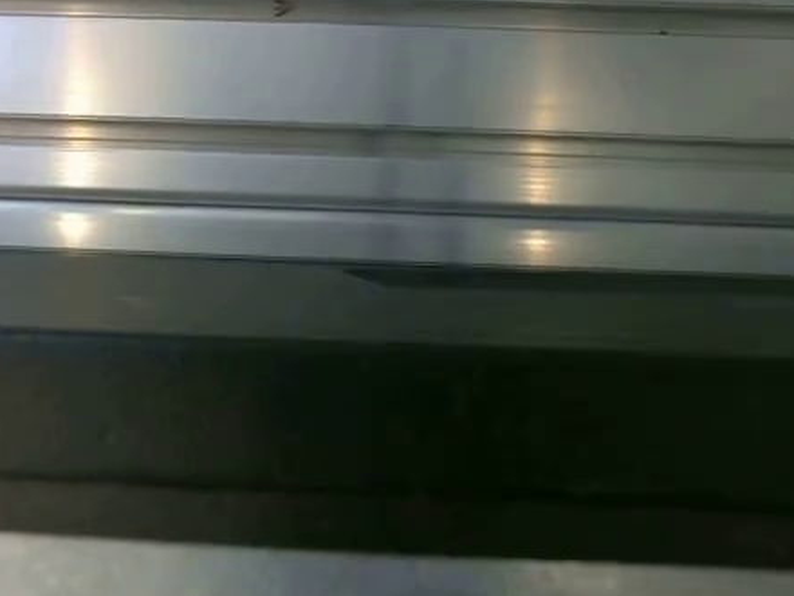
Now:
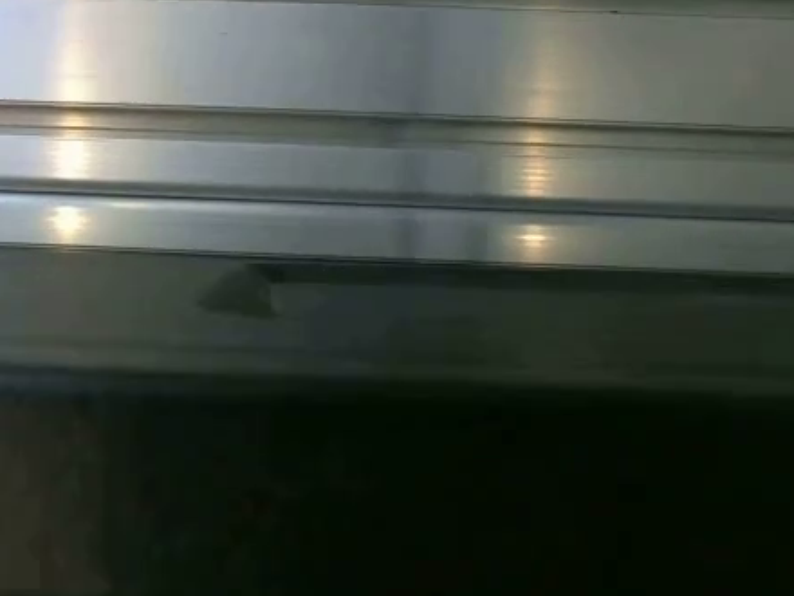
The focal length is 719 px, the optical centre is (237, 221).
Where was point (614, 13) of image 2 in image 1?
[658, 41]
